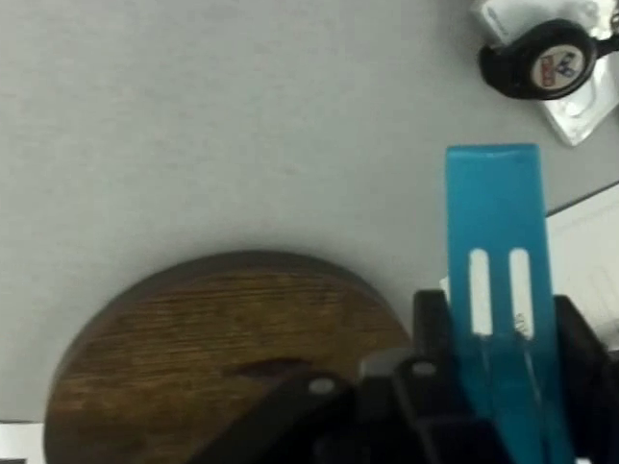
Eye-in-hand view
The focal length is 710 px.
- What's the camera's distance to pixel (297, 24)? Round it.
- 0.25m
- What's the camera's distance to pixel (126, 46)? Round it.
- 0.24m
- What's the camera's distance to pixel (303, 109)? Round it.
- 0.27m
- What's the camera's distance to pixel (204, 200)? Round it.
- 0.28m
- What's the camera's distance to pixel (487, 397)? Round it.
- 0.14m
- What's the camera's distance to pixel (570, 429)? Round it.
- 0.13m
